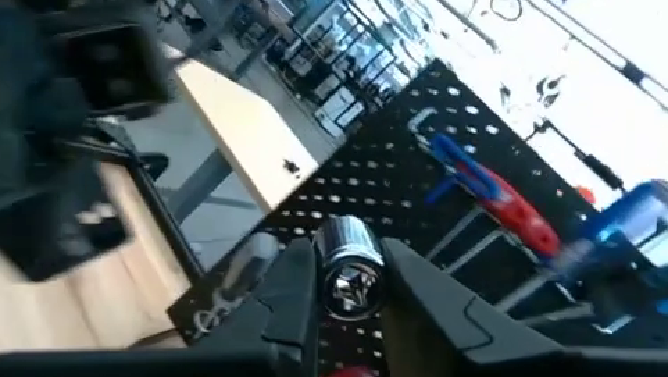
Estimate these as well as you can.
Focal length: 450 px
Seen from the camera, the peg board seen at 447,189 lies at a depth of 41.0 centimeters.
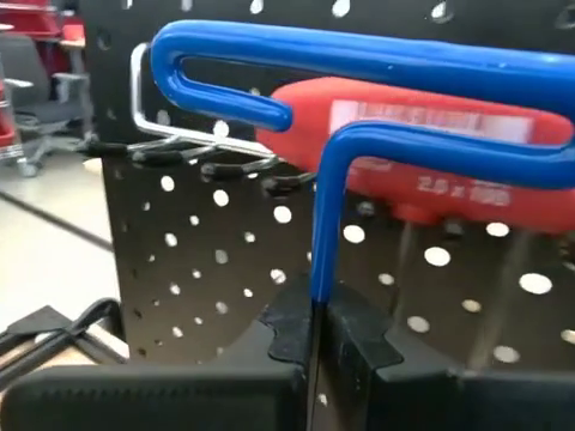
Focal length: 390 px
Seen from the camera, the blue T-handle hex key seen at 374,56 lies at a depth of 6.1 centimeters.
